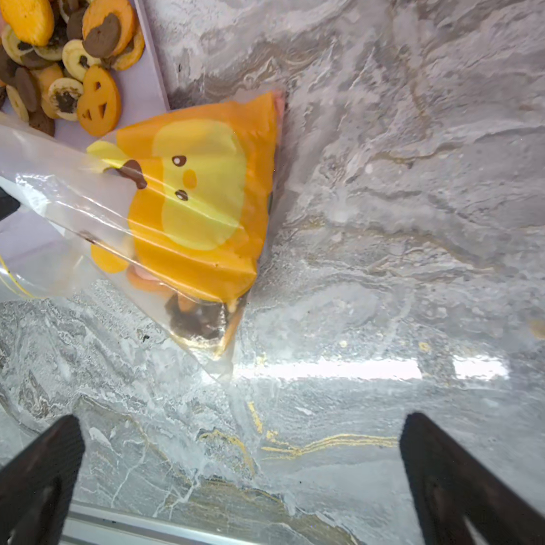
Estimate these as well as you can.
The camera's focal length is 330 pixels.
To be in the horizontal centre of the wrist-camera image, the ziploc bag located at (154, 204) would need to be nudged to the right.
In image terms, the vertical direction the lilac tray located at (144, 100) must move to reach the ziploc bag located at (154, 204) is down.
Direction to move the gripper sideways, away from the lilac tray located at (144, 100): right.
